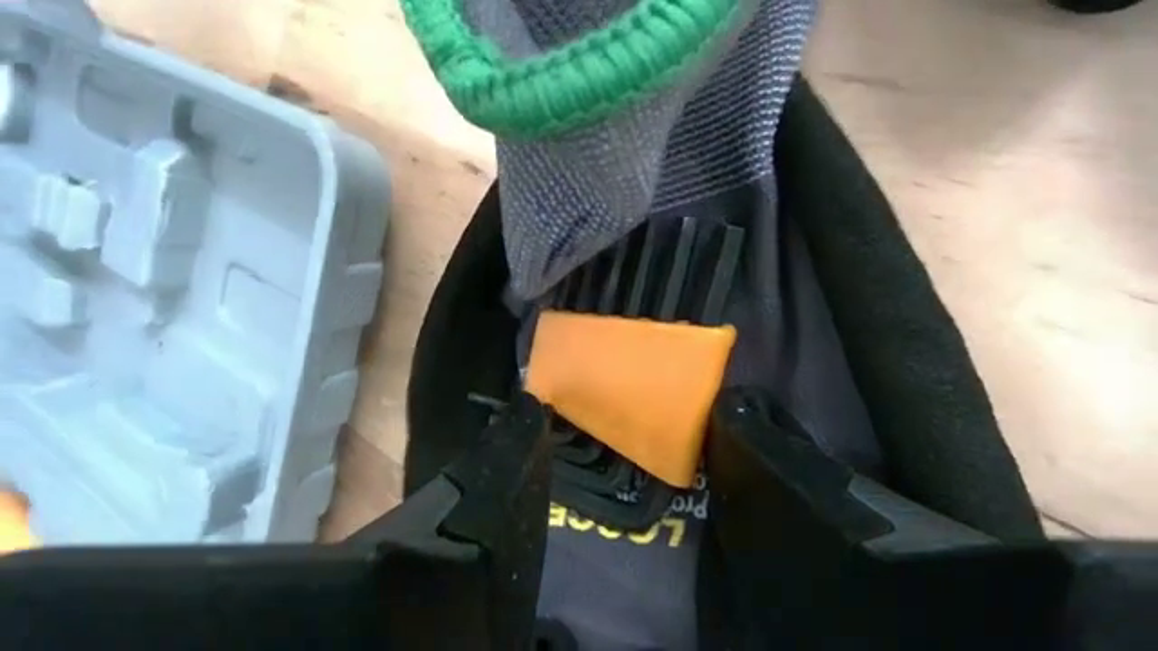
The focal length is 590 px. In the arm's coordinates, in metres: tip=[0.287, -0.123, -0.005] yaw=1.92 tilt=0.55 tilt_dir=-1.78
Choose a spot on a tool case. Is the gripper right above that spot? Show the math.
Tool case: pixel (127, 344)
Where the gripper would land: (638, 426)
Error right in the picture ≈ -0.159 m
Error up in the picture ≈ 0.008 m
Picture right, in the arm's axes = (cos(yaw), sin(yaw)) = (cos(1.92), sin(1.92)) = (-0.342, 0.940)
Picture up, in the arm's axes = (-sin(yaw), cos(yaw)) = (-0.940, -0.342)
Move = error right · picture right + error up · picture up = -0.159 · (-0.342, 0.940) + 0.008 · (-0.940, -0.342) = (0.047, -0.152) m
Goal = tip + move = (0.287, -0.123) + (0.047, -0.152) = (0.334, -0.275) m
Distance to move = √(0.047² + (-0.152)²) = 0.159 m
Lined up (within 0.02 m)? 0.159 ≥ 0.02, so no
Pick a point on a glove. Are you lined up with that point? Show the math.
Glove: pixel (634, 217)
Where the gripper would land: (638, 426)
Error right in the picture ≈ 0.004 m
Error up in the picture ≈ 0.037 m
Picture right, in the arm's axes = (cos(yaw), sin(yaw)) = (cos(1.92), sin(1.92)) = (-0.342, 0.940)
Picture up, in the arm's axes = (-sin(yaw), cos(yaw)) = (-0.940, -0.342)
Move = error right · picture right + error up · picture up = 0.004 · (-0.342, 0.940) + 0.037 · (-0.940, -0.342) = (-0.036, -0.009) m
Goal = tip + move = (0.287, -0.123) + (-0.036, -0.009) = (0.251, -0.132) m
Distance to move = √((-0.036)² + (-0.009)²) = 0.037 m
Lined up (within 0.02 m)? 0.037 ≥ 0.02, so no
